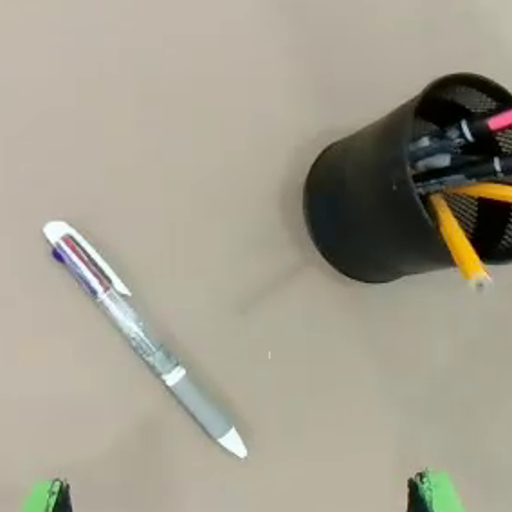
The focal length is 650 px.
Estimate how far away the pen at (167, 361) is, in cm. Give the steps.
Actual span ≈ 14.0 cm
Edge pixels: (49, 223), (246, 453)
Span in the image = √((246 - 49)² + (453 - 223)²) = 303 px
Distance = focal length × actual span / span in the image = 650 × 14.0 / 303 = 30.0 cm
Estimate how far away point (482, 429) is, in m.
0.356
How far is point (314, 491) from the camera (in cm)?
32.2
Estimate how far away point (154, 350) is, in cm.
29.3
